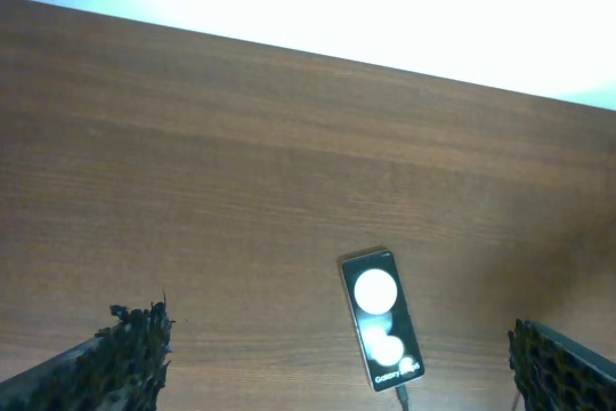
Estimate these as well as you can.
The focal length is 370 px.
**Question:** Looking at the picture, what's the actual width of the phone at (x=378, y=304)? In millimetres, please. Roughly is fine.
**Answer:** 68 mm

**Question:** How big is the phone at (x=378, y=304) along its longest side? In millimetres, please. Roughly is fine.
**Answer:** 165 mm

